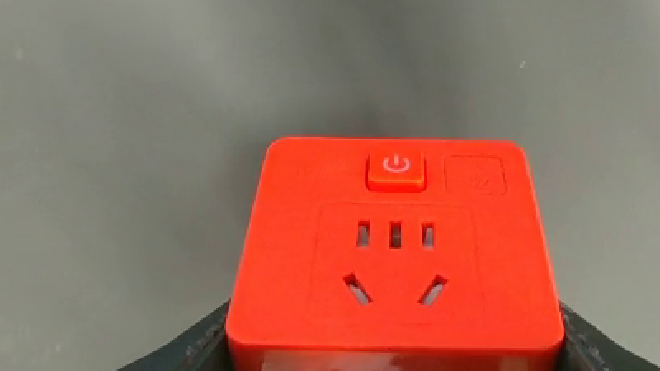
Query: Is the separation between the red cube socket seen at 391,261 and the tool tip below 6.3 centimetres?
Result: Yep.
